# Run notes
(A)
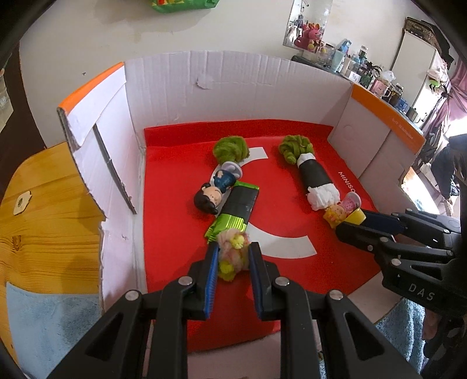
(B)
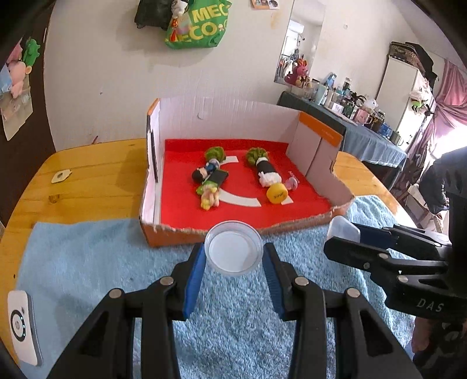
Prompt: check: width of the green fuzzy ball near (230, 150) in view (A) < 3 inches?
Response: Yes.

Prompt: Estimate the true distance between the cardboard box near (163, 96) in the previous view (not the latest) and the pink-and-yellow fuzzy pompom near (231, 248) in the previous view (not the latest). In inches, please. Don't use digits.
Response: Six inches.

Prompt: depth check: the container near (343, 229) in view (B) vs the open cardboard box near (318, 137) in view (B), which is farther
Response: The open cardboard box.

